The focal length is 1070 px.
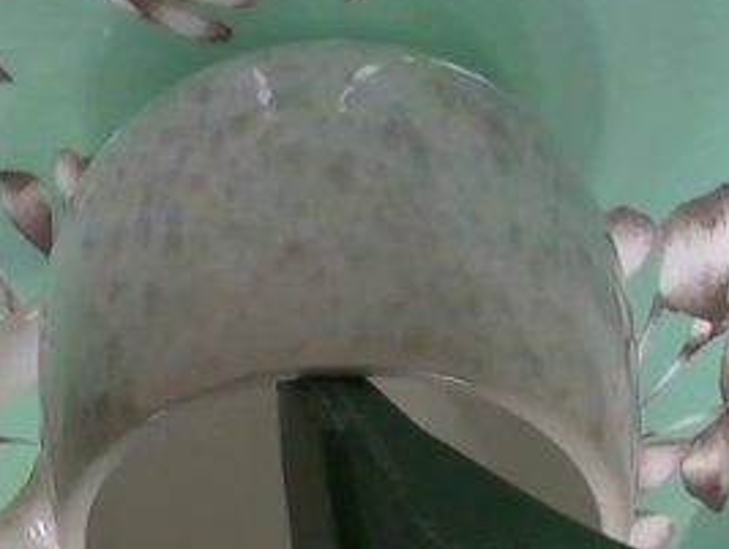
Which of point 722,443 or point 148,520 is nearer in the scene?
point 148,520

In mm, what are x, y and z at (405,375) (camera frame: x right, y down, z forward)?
(4, 12, 131)

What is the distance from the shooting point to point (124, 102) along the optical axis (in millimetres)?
200

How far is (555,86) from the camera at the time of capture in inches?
8.07

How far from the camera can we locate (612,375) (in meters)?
0.154

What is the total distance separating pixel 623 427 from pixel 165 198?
70mm

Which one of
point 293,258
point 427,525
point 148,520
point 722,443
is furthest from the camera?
point 722,443

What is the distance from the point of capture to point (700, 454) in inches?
10.98

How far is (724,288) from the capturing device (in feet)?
0.792

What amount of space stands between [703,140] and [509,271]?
0.088 m

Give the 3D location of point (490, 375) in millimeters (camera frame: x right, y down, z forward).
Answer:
(15, 12, 134)

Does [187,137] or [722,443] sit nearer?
[187,137]

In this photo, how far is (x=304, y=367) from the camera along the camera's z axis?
129mm

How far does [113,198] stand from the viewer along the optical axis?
156 millimetres

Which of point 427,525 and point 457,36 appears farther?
point 457,36

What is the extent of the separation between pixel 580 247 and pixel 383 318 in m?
0.039

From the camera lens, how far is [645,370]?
25.7 centimetres

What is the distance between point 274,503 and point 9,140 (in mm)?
88

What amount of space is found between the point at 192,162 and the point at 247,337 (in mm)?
32

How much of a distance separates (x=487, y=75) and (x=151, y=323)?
9.2cm

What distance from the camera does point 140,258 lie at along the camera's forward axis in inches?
5.69

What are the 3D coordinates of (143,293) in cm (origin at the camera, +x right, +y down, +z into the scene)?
(-3.0, 0.3, 14.1)

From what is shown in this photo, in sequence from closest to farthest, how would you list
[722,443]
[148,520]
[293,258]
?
[293,258]
[148,520]
[722,443]
